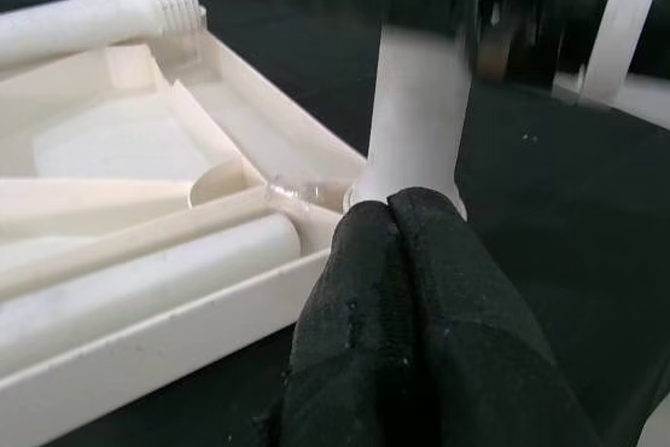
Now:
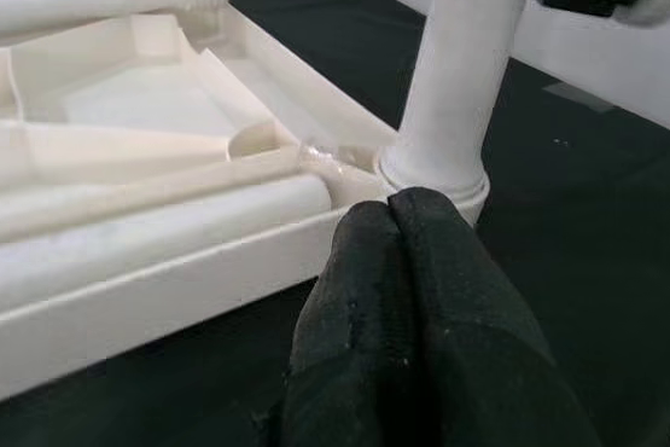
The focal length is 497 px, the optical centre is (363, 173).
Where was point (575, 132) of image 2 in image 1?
[549, 129]
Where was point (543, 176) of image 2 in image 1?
[518, 178]
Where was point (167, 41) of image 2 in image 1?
[140, 70]
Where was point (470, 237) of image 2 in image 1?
on the gripper
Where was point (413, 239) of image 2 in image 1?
on the gripper
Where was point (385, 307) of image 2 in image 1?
on the gripper
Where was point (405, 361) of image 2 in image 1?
on the gripper
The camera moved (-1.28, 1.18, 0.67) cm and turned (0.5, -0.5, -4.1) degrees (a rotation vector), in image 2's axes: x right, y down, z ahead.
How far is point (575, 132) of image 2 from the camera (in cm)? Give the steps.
Same point in image 1: (549, 129)
Lens distortion: small
Corrected for the turn = (549, 129) rotated by (-0.5, 0.5, 4.1) degrees = (556, 147)
Disparity in x = 556 − 575 = -19 px
Pixels from centre = 556 − 363 = 193 px
Depth = (focal length × move right − pixels from centre × move ahead) / disparity = (497 × (-1.28) − 193 × 0.67) / (-19) = (-636.16 − 129.31) / (-19) = -765.47 / (-19) = 40.3 cm
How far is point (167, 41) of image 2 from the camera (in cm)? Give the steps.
Same point in image 1: (140, 70)
Lens distortion: small
Corrected for the turn = (140, 70) rotated by (-0.5, 0.5, 4.1) degrees = (153, 59)
Disparity in y = 59 − 41 = 18 px
Pixels from centre = 59 − 173 = -114 px
Depth = (focal length × move down − pixels from centre × move ahead) / disparity = (497 × 1.18 − (-114) × 0.67) / 18 = (586.46 − (-76.38)) / 18 = 662.84 / 18 = 36.8 cm
